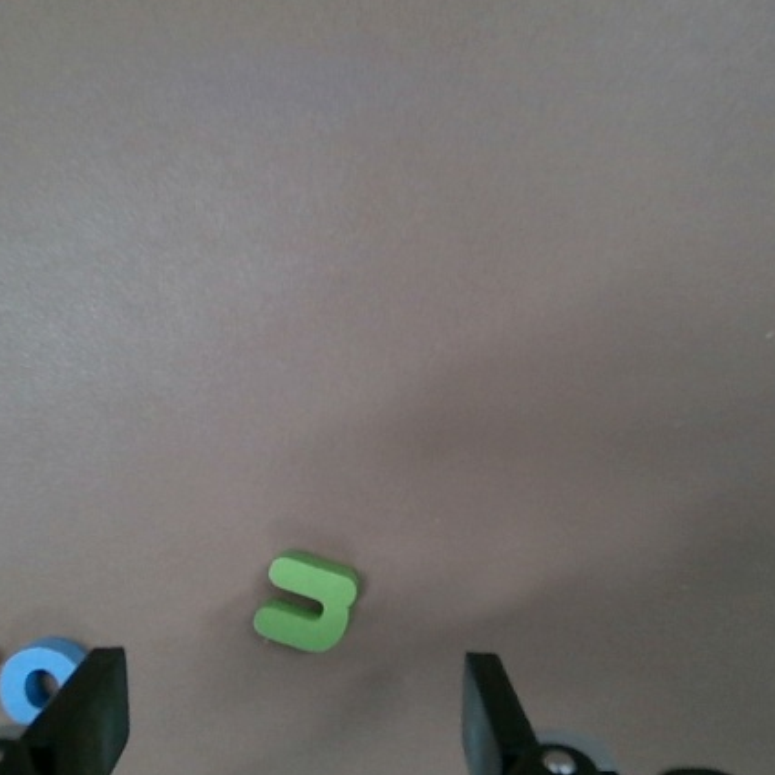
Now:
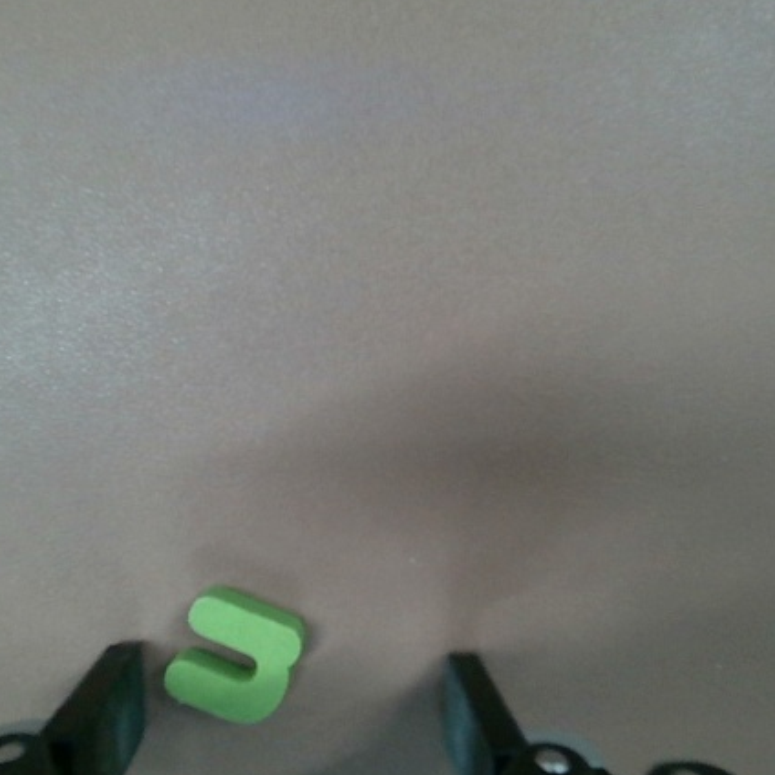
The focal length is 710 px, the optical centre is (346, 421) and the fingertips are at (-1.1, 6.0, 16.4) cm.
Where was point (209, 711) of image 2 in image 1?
[289, 644]
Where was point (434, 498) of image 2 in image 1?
[451, 471]
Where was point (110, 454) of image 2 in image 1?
[198, 454]
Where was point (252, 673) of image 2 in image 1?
[320, 613]
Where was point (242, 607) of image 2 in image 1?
[309, 564]
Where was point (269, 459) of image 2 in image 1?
[321, 450]
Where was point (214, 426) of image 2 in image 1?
[277, 428]
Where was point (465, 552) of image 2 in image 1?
[479, 512]
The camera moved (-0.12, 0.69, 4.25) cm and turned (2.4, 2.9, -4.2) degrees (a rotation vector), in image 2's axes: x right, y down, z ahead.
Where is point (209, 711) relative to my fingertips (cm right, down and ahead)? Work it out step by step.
Match in image 1: (289, 644)
Lens distortion: small
Corrected for the turn = (289, 644) rotated by (-2.4, -2.9, 4.2) degrees = (234, 672)
Shift in y = 672 − 711 = -39 px
Pixels from centre = 672 − 421 = 251 px
Depth = (focal length × move down − pixels from centre × move ahead) / shift = (710 × 0.69 − 251 × 4.25) / (-39) = (489.9 − 1066.75) / (-39) = -576.85 / (-39) = 14.8 cm
Right of the camera = (x − centre x) × depth / focal length = (209 − 346) × 14.8 / 710 = -2.9 cm
Down from the camera = (y − centre y) × depth / focal length = (711 − 421) × 14.8 / 710 = 6.0 cm
From the fingertips = (right, down, depth) − fingertips = (-2.9, 6.0, 14.8) − (-1.1, 6.0, 16.4) = (-1.8, 0.0, -1.6) cm
Is that point where the fingertips would close? yes
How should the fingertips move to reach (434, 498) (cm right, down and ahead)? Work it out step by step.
Match in image 1: (451, 471)
Lens distortion: small
Corrected for the turn = (451, 471) rotated by (-2.4, -2.9, 4.2) degrees = (410, 507)
Shift in x = 410 − 434 = -24 px
Pixels from centre = 410 − 346 = 64 px
Depth = (focal length × move right − pixels from centre × move ahead) / shift = (710 × (-0.12) − 64 × 4.25) / (-24) = (-85.2 − 272) / (-24) = -357.2 / (-24) = 14.9 cm
Right of the camera = (x − centre x) × depth / focal length = (434 − 346) × 14.9 / 710 = 1.8 cm
Down from the camera = (y − centre y) × depth / focal length = (498 − 421) × 14.9 / 710 = 1.6 cm
From the fingertips = (right, down, depth) − fingertips = (1.8, 1.6, 14.9) − (-1.1, 6.0, 16.4) = (2.9, -4.4, -1.5) cm
Is that point where the fingertips would close? no
